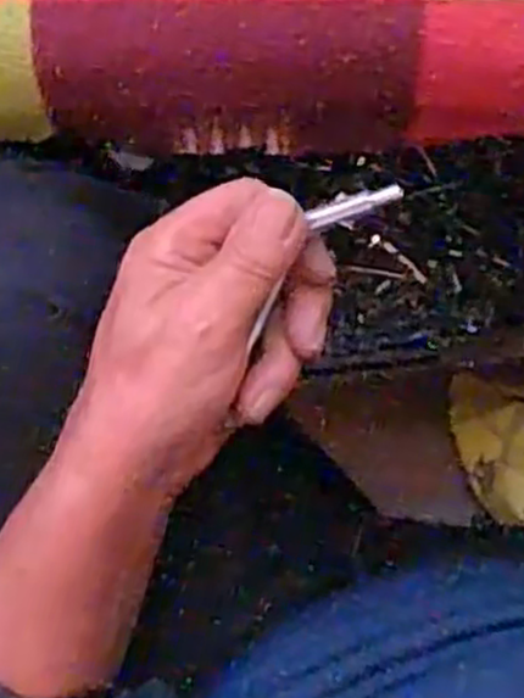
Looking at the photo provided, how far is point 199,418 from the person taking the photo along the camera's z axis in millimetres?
359

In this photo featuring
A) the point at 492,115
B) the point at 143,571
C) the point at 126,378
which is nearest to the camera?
the point at 126,378

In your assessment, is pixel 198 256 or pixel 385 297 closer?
pixel 198 256

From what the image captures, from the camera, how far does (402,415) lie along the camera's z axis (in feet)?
2.456

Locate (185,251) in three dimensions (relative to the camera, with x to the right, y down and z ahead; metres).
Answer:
(-0.030, -0.038, 0.360)

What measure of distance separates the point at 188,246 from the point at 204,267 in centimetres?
1.2

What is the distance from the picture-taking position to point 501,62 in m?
0.417

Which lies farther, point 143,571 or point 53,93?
point 53,93

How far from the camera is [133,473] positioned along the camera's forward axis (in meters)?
0.356

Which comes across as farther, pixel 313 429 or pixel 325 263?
pixel 313 429

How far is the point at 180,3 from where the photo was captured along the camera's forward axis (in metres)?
0.422

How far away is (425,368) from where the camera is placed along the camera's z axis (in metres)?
0.743

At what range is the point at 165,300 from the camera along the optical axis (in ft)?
1.162

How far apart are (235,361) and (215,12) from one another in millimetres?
174

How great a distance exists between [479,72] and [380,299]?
32.0 cm

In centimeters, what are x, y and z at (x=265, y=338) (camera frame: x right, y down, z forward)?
(0.1, -0.5, 38.1)

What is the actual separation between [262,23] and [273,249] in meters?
0.135

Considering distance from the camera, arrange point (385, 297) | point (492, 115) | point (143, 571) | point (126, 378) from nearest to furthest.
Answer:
point (126, 378) → point (143, 571) → point (492, 115) → point (385, 297)

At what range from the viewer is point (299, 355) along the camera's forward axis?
37.2cm

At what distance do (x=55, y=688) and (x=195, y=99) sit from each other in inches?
10.67

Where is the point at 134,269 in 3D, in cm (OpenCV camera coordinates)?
(-5.0, -3.1, 36.3)

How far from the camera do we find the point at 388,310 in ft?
2.396

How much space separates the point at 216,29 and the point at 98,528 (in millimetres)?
231
